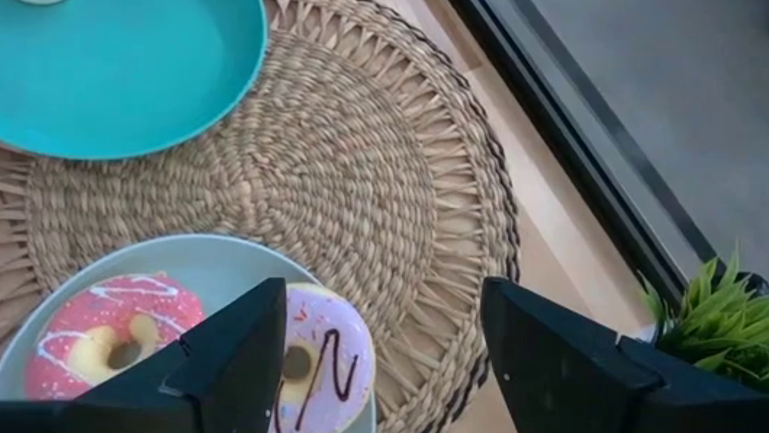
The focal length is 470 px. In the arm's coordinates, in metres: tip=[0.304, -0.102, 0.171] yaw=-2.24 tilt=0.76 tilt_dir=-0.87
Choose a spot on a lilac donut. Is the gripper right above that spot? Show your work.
Lilac donut: at (317, 363)
Going straight down, the gripper lands at: (321, 360)
Gap right in the picture ~ -0.002 m
Gap up in the picture ~ -0.002 m
Picture right, in the arm's axes = (cos(yaw), sin(yaw)) = (cos(-2.24), sin(-2.24)) = (-0.620, -0.784)
Picture up, in the arm's axes = (-sin(yaw), cos(yaw)) = (0.784, -0.620)
Move = gap right * picture right + gap up * picture up = -0.002 * (-0.620, -0.784) + (-0.002) * (0.784, -0.620) = (0.000, 0.003) m
Goal = tip + move = (0.304, -0.102) + (0.000, 0.003) = (0.304, -0.099) m
Length of the move = sqrt(0.000**2 + 0.003**2) = 0.003 m
Lined up (within 0.02 m)? 0.003 < 0.02, so yes
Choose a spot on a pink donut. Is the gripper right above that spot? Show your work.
Pink donut: at (113, 345)
Going straight down, the gripper lands at: (321, 360)
Gap right in the picture ~ -0.100 m
Gap up in the picture ~ 0.006 m
Picture right, in the arm's axes = (cos(yaw), sin(yaw)) = (cos(-2.24), sin(-2.24)) = (-0.620, -0.784)
Picture up, in the arm's axes = (-sin(yaw), cos(yaw)) = (0.784, -0.620)
Move = gap right * picture right + gap up * picture up = -0.100 * (-0.620, -0.784) + 0.006 * (0.784, -0.620) = (0.067, 0.075) m
Goal = tip + move = (0.304, -0.102) + (0.067, 0.075) = (0.371, -0.027) m
Length of the move = sqrt(0.067**2 + 0.075**2) = 0.101 m
Lined up (within 0.02 m)? 0.101 >= 0.02, so no
